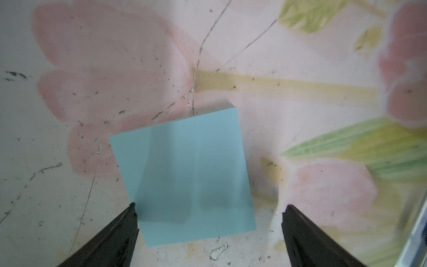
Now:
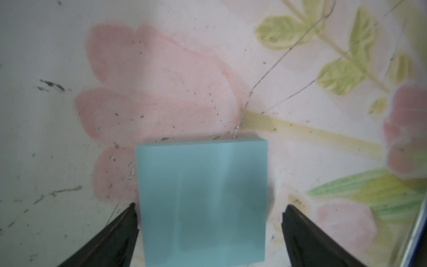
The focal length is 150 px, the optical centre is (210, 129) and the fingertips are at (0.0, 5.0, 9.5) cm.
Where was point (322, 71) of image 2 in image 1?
[285, 6]
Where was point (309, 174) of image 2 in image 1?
[282, 134]
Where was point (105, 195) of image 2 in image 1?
[81, 169]
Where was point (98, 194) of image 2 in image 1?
[76, 169]
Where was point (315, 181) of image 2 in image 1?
[291, 141]
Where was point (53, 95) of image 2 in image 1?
[19, 83]
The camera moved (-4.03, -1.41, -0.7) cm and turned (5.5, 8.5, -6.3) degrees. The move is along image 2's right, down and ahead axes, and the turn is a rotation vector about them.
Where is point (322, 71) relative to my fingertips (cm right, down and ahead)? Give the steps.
In image 1: (285, 6)
Lens distortion: small
With the camera's turn undone = (285, 6) rotated by (-5.5, -8.5, 6.3) degrees = (266, 41)
Disparity in x = 266 - 322 = -56 px
Pixels from centre = 266 - 210 = 56 px
Depth = (focal length * move right - pixels from centre * move ahead) / disparity = (150 * (-4.03) - 56 * (-0.7)) / (-56) = (-604.5 - (-39.2)) / (-56) = -565.3 / (-56) = 10.1 cm
Right of the camera: about 7.6 cm
Down from the camera: about -3.7 cm
From the fingertips = (right, down, depth) - fingertips = (7.6, -3.7, 10.1) - (0.0, 5.0, 9.5) = (7.6, -8.7, 0.6) cm
Would closing now pinch that exact spot? no
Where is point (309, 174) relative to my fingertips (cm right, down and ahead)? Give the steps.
In image 1: (282, 134)
Lens distortion: small
With the camera's turn undone = (282, 134) rotated by (-5.5, -8.5, 6.3) degrees = (255, 154)
Disparity in x = 255 - 309 = -54 px
Pixels from centre = 255 - 210 = 45 px
Depth = (focal length * move right - pixels from centre * move ahead) / disparity = (150 * (-4.03) - 45 * (-0.7)) / (-54) = (-604.5 - (-31.5)) / (-54) = -573 / (-54) = 10.6 cm
Right of the camera: about 7.0 cm
Down from the camera: about 3.0 cm
From the fingertips = (right, down, depth) - fingertips = (7.0, 3.0, 10.6) - (0.0, 5.0, 9.5) = (7.0, -2.0, 1.1) cm
Would closing now pinch that exact spot? no
